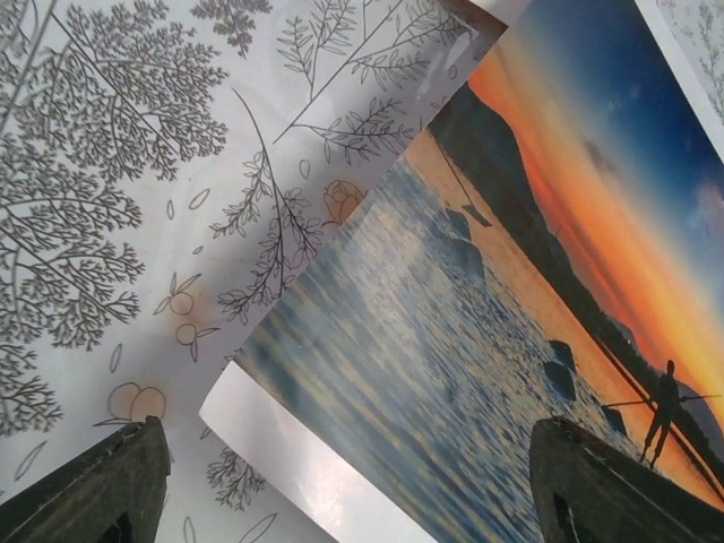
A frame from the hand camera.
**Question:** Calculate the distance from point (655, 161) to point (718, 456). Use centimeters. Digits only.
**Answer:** 14

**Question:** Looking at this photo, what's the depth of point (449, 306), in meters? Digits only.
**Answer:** 0.16

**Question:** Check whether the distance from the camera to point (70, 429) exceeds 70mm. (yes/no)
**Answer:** yes

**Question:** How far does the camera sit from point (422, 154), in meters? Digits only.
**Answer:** 0.16

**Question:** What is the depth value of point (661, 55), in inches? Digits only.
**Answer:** 10

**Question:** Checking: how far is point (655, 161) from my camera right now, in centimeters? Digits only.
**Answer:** 24

